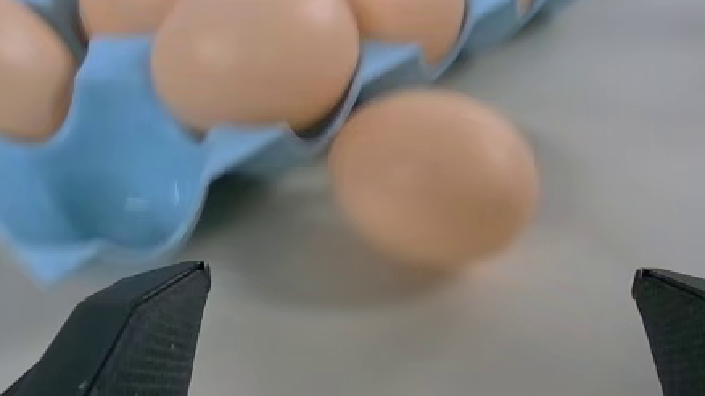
### Set the gripper width for the loose egg: how wide is it?
Options: 0.047 metres | 0.070 metres
0.047 metres

### What's the camera's distance to the loose egg?
Options: 0.422 metres | 0.242 metres | 0.139 metres | 0.080 metres
0.139 metres

